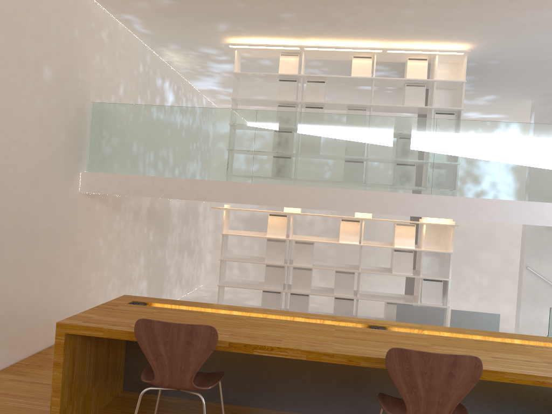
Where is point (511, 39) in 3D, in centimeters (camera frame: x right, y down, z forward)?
(265, -188, 538)

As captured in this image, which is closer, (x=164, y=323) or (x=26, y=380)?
(x=164, y=323)

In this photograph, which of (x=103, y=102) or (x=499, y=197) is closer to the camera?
(x=499, y=197)

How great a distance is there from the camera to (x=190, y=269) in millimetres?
9304

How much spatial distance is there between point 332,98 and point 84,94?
195 inches

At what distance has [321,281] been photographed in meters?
10.1

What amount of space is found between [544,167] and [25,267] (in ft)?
16.2

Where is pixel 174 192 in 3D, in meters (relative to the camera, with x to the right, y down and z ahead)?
(-1.06, -0.15, 4.97)

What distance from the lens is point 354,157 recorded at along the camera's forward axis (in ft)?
15.9

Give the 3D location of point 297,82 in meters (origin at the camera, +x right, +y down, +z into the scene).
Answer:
(0.28, -1.61, 6.19)

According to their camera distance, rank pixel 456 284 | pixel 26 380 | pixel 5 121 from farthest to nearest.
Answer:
pixel 456 284, pixel 5 121, pixel 26 380

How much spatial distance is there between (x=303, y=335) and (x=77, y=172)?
359 centimetres

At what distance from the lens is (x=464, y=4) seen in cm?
458

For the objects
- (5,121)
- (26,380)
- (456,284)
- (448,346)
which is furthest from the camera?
(456,284)

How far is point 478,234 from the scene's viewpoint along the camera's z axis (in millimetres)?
9716

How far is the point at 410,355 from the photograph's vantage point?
197cm

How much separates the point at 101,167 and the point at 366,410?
375 centimetres

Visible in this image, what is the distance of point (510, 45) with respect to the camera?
18.2 ft

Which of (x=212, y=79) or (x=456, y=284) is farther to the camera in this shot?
(x=456, y=284)

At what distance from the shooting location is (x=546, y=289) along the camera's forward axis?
772 centimetres

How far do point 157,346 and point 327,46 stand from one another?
15.2 feet

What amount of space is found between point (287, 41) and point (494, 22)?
2354 mm

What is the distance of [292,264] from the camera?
6.09 m
